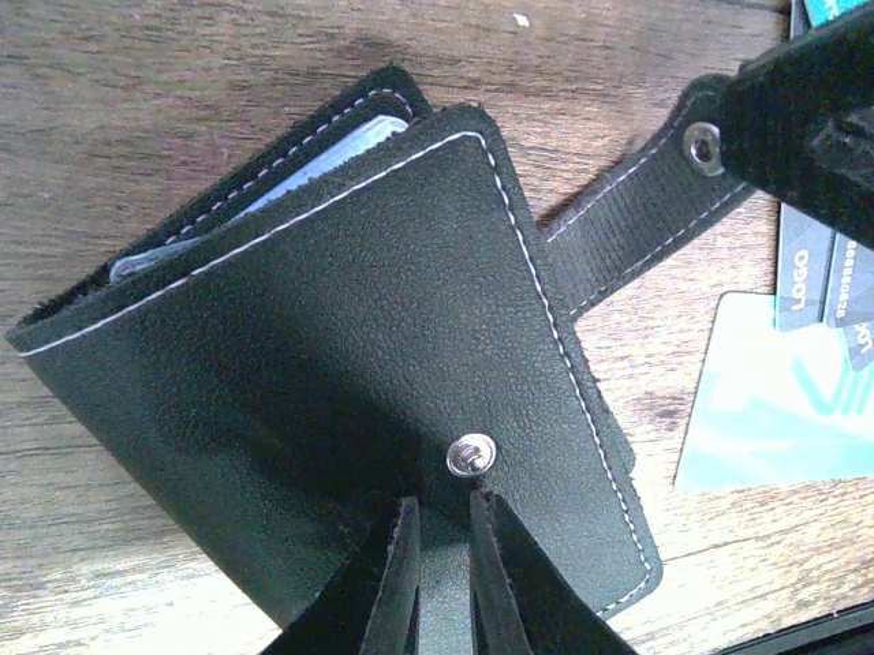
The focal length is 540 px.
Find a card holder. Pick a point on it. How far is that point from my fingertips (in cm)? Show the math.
Where the fingertips would meet: pixel (445, 527), depth ≈ 9.5 cm
Card holder: pixel (287, 375), depth ≈ 7.7 cm
Forward = object depth - fingertip depth = 7.7 - 9.5 = -1.8 cm
Right of the fingertips ≈ -2.3 cm
Down from the fingertips ≈ -2.8 cm
Distance = √(forward² + right² + down²) = √((-1.8)² + (-2.3)² + (-2.8)²) = 4.0 cm
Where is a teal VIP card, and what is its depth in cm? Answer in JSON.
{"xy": [781, 410], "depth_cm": 14.5}
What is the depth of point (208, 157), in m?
0.09
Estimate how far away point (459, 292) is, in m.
0.08
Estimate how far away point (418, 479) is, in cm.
9.1
